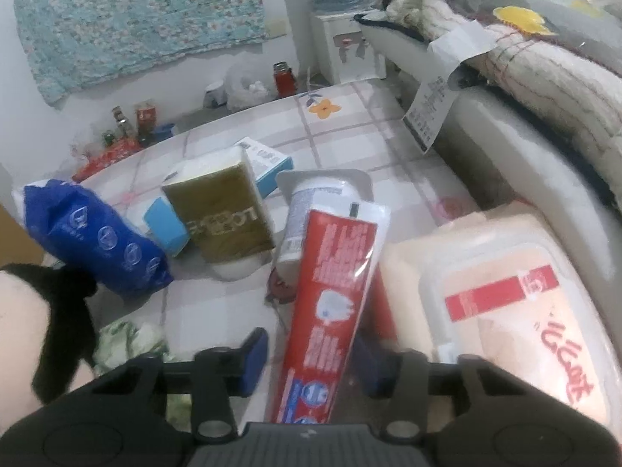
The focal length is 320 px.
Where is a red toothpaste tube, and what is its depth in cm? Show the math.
Location: (332, 306)
Edges: (293, 315), (356, 327)
Apparent span = √((356 - 293)² + (327 - 315)²) = 64 px
True span ≈ 3.0 cm
Depth = focal length · true span / apparent span = 320 · 3.0 / 64 = 15.0 cm
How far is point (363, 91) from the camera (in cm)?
34.8
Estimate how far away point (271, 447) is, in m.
0.058
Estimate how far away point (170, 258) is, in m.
0.257
